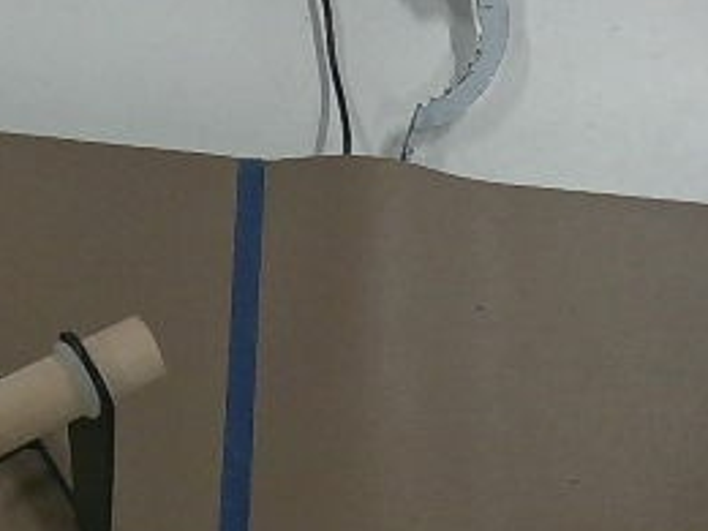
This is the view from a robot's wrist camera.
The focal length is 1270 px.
Query: Between the spot at pixel column 551, row 6 and the spot at pixel column 464, row 328, which is at greater depth? Tell me briefly.
Result: The spot at pixel column 551, row 6 is the more distant one.
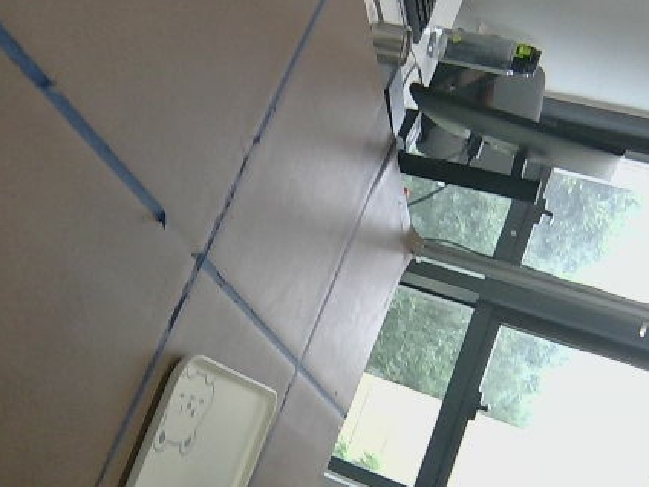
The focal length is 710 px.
Query: Between the spot at pixel column 518, row 143 and the spot at pixel column 127, row 409, which is at greater depth? Tell me briefly.
Result: The spot at pixel column 518, row 143 is the more distant one.
